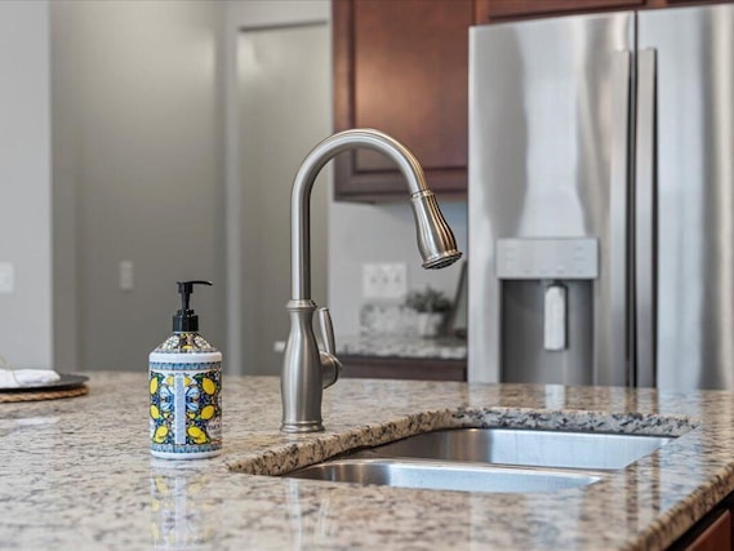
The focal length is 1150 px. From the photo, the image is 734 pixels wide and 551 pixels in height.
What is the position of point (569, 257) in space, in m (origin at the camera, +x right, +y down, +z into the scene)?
(0.55, -0.05, 3.15)

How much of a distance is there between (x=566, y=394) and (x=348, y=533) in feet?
3.88

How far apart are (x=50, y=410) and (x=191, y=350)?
682mm

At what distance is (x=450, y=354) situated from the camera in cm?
343

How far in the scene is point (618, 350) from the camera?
121 inches

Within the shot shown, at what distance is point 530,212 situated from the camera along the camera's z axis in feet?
10.5

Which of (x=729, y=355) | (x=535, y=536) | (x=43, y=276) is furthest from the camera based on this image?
(x=43, y=276)

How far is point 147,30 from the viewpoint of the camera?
15.3 feet

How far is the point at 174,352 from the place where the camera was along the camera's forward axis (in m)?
1.27

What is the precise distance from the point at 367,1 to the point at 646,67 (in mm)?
1010

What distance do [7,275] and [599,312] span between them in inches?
81.3

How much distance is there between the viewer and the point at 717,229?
9.92 feet

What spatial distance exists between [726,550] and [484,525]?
1.41ft

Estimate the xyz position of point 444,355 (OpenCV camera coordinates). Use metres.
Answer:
(0.23, 0.24, 3.44)

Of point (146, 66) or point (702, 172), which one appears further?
point (146, 66)

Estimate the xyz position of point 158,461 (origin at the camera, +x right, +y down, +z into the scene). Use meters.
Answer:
(-0.24, 0.21, 1.30)

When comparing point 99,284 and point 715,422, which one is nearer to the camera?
point 715,422

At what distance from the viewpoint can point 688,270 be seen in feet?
10.00

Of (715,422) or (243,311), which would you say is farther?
(243,311)

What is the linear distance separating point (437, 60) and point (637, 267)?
988mm

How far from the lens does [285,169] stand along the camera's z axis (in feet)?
17.3

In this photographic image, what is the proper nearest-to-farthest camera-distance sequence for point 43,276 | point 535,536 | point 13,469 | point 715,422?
point 535,536
point 13,469
point 715,422
point 43,276

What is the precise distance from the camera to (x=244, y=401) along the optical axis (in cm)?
193
